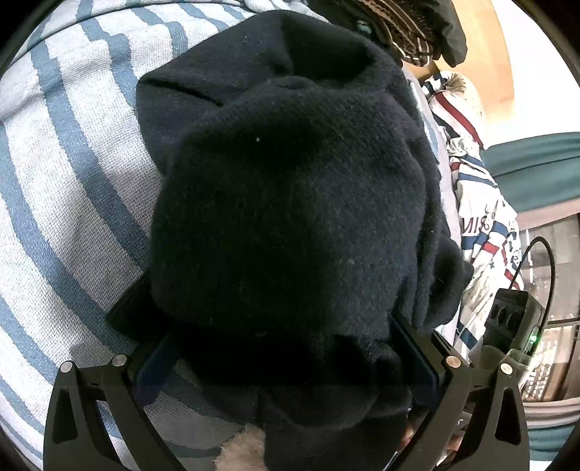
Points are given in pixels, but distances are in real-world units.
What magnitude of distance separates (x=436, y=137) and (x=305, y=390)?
0.717m

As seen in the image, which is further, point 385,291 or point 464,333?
point 464,333

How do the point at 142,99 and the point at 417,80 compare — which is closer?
the point at 142,99

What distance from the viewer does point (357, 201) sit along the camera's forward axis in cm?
6.4

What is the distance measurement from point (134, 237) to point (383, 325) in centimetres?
12.0

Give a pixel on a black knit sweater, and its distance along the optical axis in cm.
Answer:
[290,217], 6.4 cm

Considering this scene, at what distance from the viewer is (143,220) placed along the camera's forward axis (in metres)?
0.096

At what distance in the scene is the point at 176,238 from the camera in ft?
0.228

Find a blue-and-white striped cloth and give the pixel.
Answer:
(65, 202)

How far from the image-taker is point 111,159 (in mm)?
81

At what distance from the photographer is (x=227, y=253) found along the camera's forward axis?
0.069 m

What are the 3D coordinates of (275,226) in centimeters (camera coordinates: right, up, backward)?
(-0.3, 0.6, -6.6)

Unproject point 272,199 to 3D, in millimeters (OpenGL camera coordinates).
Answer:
(-4, 14, -65)

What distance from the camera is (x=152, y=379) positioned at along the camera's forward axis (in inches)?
2.30

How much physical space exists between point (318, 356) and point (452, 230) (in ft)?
1.921

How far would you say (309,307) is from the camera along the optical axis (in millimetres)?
70

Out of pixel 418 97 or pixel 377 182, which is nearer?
pixel 377 182

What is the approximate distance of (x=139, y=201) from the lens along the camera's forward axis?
0.309 feet

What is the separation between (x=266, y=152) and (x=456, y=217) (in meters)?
0.679
